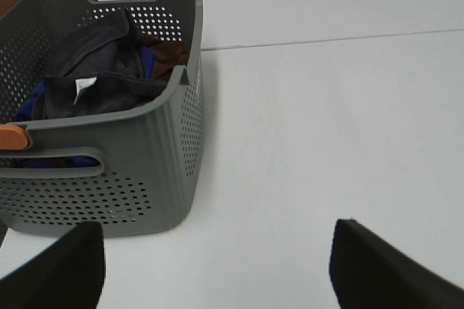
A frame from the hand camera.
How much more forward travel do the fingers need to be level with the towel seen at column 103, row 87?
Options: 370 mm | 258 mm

370 mm

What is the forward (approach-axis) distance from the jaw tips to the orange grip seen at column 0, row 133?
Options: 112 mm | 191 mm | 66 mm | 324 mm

191 mm

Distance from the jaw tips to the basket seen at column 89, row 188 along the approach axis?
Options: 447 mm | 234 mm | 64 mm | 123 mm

234 mm

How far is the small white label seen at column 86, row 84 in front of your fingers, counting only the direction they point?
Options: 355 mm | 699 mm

355 mm

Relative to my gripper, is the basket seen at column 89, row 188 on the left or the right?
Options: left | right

left

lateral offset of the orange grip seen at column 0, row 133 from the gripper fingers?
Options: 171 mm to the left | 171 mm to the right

171 mm to the left

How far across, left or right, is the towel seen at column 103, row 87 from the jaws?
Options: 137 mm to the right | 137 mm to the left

137 mm to the left

